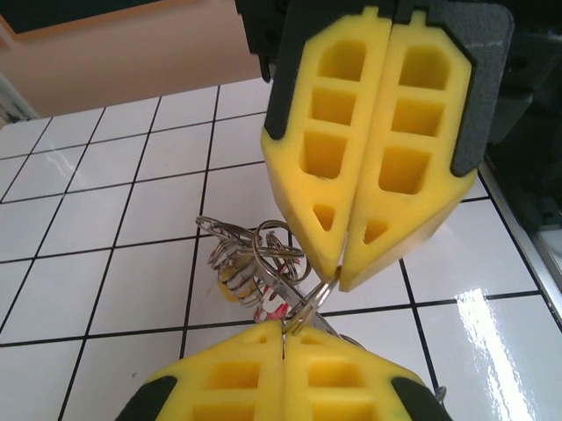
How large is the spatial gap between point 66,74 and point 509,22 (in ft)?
2.391

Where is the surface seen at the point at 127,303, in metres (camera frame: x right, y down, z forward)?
(-0.149, 0.090, 0.340)

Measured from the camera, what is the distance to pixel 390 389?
0.061 metres

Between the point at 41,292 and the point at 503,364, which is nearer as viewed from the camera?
the point at 503,364

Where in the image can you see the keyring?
(310, 303)

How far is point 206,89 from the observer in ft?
1.818

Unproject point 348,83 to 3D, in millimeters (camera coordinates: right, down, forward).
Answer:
(16, -31, 82)

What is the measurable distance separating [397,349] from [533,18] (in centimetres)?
23.5

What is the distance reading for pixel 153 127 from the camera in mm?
518

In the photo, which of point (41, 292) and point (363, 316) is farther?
point (41, 292)

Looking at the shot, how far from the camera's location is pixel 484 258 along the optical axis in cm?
30.0

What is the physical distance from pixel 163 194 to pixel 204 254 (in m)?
0.113

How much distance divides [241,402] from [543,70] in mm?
128

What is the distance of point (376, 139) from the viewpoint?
81 mm

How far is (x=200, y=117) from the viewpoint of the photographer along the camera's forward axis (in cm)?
51.1

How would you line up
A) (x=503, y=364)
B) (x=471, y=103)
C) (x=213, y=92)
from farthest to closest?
1. (x=213, y=92)
2. (x=503, y=364)
3. (x=471, y=103)

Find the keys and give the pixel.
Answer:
(241,271)

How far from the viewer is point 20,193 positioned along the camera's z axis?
48.0cm

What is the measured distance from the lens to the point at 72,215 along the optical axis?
433mm
